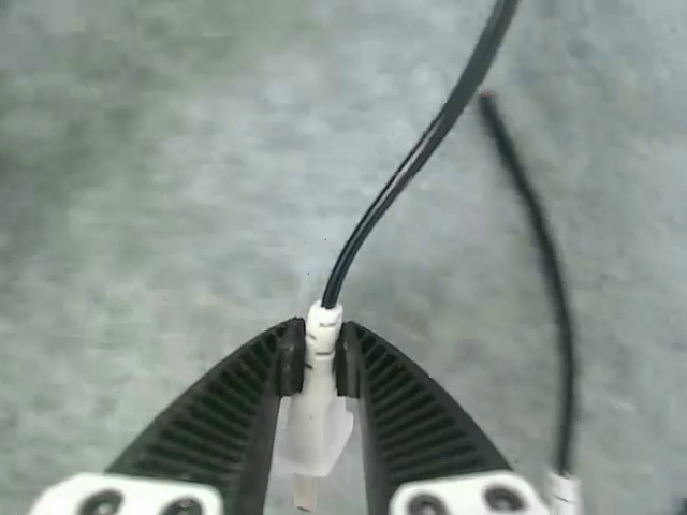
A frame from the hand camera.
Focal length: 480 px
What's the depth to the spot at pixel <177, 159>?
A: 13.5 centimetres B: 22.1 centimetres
A
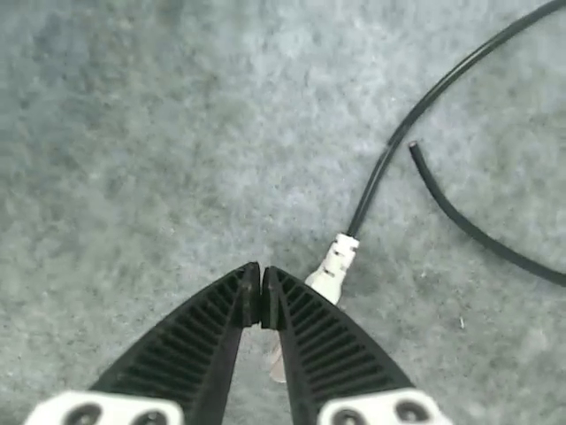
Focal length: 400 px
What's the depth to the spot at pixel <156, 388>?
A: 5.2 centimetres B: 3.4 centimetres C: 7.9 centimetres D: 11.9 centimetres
C
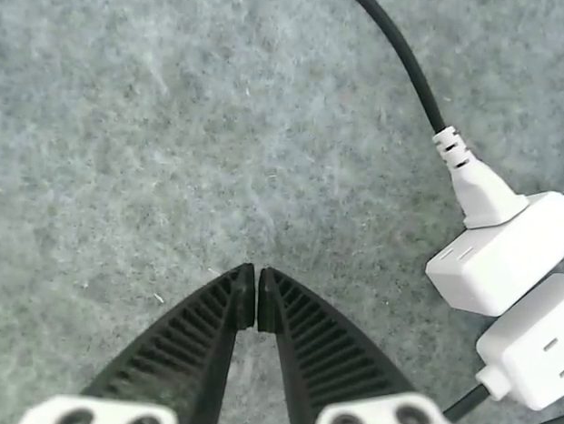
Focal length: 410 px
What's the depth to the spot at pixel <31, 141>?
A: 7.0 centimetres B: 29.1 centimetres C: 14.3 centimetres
C
